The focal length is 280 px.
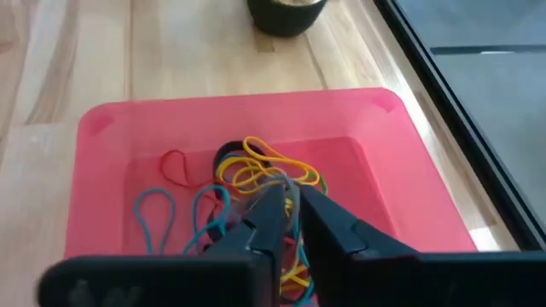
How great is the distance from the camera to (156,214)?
0.746 feet

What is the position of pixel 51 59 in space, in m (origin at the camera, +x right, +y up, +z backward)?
(-0.227, 0.096, -0.284)

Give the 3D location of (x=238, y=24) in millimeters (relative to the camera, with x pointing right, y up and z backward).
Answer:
(-43, 164, -356)

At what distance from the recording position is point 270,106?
0.233 metres

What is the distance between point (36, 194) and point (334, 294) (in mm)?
254

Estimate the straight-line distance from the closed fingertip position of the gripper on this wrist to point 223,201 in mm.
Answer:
120

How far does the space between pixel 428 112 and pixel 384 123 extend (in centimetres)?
11.7

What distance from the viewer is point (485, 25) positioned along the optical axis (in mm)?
2102

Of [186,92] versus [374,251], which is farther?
[186,92]

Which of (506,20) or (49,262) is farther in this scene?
(506,20)

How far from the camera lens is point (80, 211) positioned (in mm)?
167

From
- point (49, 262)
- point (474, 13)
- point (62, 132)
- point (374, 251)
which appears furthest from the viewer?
point (474, 13)

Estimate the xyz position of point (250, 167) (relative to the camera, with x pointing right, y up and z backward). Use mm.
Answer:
(-19, -14, -251)

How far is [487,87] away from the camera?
1.781 meters

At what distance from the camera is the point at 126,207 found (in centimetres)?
22.7

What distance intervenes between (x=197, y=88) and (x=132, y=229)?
0.154 m

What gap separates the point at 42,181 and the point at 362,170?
285 millimetres

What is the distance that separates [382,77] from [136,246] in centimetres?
32.8

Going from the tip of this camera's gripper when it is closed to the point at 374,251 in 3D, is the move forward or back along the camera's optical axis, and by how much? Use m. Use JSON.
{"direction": "back", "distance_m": 0.049}

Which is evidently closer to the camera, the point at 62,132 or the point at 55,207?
the point at 55,207

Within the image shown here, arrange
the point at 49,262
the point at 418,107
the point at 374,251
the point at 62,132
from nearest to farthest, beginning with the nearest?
the point at 374,251, the point at 49,262, the point at 62,132, the point at 418,107

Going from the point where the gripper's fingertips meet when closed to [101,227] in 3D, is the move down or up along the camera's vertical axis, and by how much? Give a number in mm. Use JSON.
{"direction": "down", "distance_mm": 34}

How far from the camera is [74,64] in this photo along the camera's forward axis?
0.937 feet

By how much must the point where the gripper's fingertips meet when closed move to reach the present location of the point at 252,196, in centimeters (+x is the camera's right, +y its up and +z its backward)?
(-2.7, -1.8, -12.1)

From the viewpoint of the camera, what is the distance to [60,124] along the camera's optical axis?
252mm

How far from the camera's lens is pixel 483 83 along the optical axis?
1792 mm

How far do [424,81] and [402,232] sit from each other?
211 millimetres
